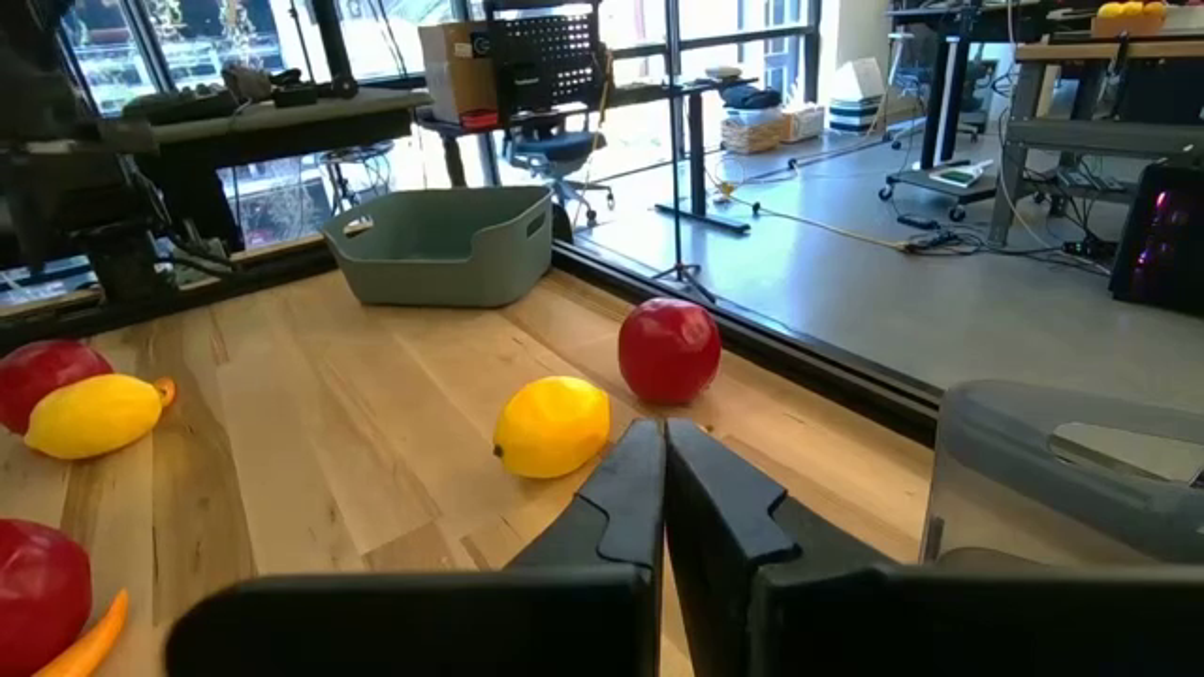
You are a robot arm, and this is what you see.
**Question:** With an aperture of 4.8 in, is the gripper wide enough for the yellow fruit located at (554, 424)?
(a) No
(b) Yes
**Answer:** b

**Question:** With an aperture of 1.4 in, is the gripper wide enough for the red fruit located at (670, 348)?
(a) No
(b) Yes
**Answer:** a

